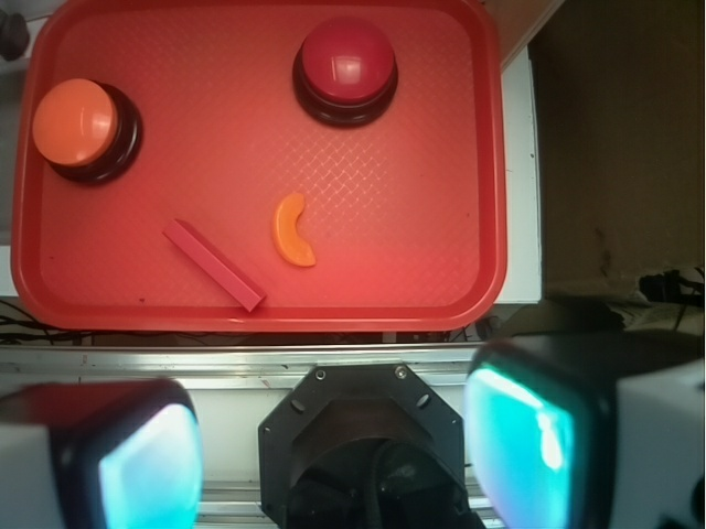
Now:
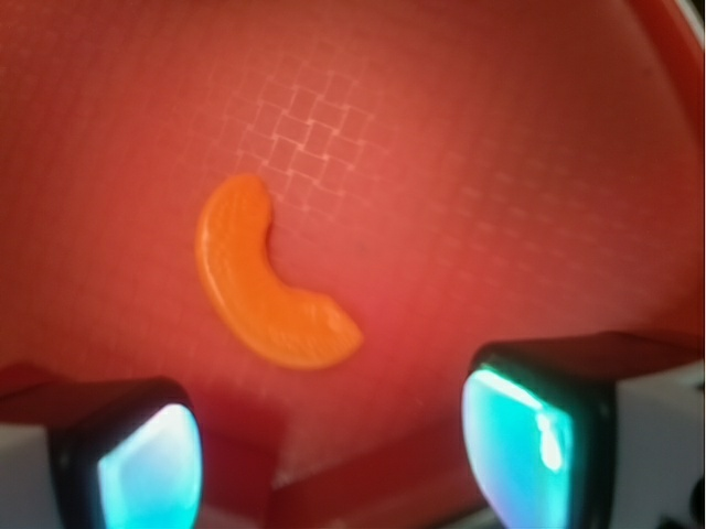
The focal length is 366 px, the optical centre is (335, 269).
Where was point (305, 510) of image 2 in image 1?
[271, 314]
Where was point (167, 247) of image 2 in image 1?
[262, 206]
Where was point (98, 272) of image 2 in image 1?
[233, 204]
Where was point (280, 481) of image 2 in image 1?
[265, 304]
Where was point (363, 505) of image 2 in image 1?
[292, 318]
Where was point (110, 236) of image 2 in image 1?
[243, 193]
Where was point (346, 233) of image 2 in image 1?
[325, 227]
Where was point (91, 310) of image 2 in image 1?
[224, 216]
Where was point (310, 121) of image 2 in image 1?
[329, 184]
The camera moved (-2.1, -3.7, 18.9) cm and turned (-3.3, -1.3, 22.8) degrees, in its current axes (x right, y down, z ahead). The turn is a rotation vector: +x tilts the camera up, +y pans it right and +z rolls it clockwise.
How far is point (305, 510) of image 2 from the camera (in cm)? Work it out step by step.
Same point in image 1: (271, 314)
Lens distortion: too large to triangulate
Depth ≈ 10.5 cm
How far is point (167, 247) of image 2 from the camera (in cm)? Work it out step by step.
Same point in image 1: (262, 206)
Lens distortion: small
Without the rotation = (262, 206) rotated by (3.3, 1.3, -22.8) degrees = (247, 217)
Shift in x = 247 - 167 = 80 px
Pixels from centre = 247 - 335 = -88 px
Depth = (focal length × move right - pixels from centre × move ahead) / shift = (366 × (-2.1) - (-88) × 18.9) / 80 = (-768.6 - (-1663.2)) / 80 = 894.6 / 80 = 11.2 cm
